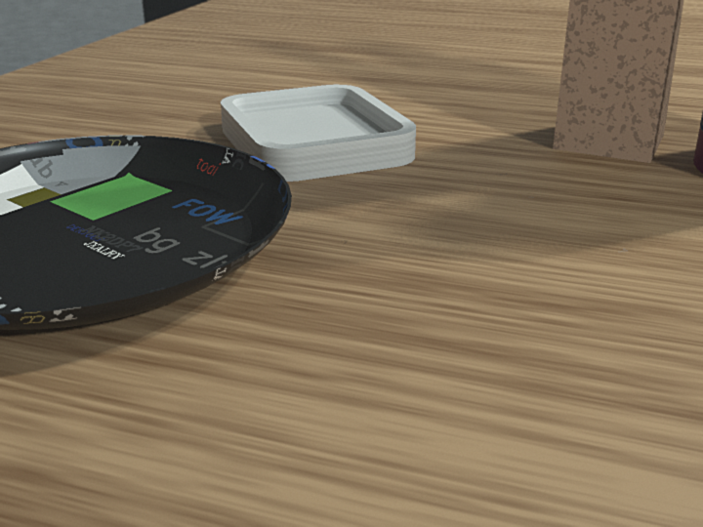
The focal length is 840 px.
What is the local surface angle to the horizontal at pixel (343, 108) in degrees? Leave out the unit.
2
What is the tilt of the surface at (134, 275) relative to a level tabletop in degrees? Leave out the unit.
0
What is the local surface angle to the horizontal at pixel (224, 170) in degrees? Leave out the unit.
41
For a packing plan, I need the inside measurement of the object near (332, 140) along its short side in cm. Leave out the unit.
5.7
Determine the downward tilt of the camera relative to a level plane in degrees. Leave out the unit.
27
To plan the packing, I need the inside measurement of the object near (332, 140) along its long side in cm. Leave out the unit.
7.1
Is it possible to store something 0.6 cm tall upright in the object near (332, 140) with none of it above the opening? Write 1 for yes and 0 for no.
1
